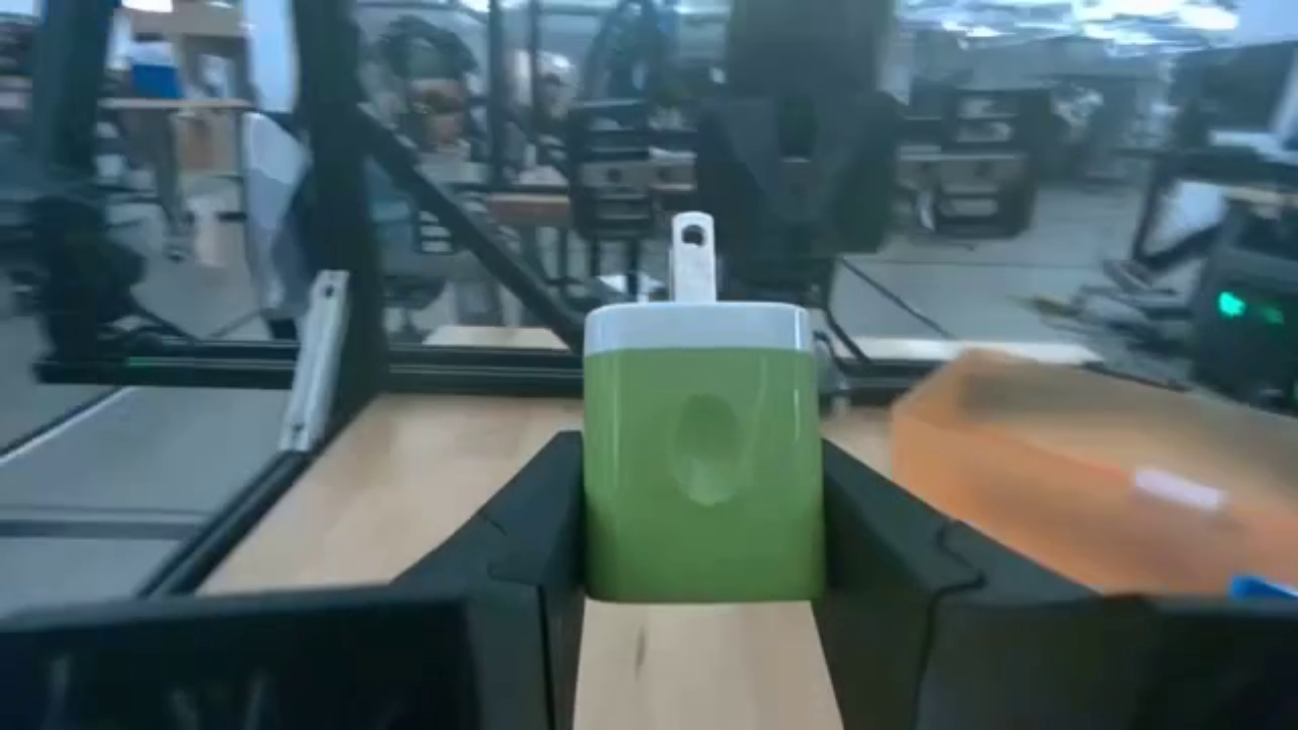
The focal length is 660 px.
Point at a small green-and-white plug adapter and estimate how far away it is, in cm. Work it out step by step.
Location: (706, 483)
Opposite edges: (585, 410), (816, 405)
Apparent span = √((816 - 585)² + (410 - 405)²) = 231 px
Physical span ≈ 3.1 cm
Depth = focal length × physical span / apparent span = 660 × 3.1 / 231 = 8.9 cm
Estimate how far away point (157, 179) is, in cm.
373.1
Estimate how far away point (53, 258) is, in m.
0.527
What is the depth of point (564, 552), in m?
0.073
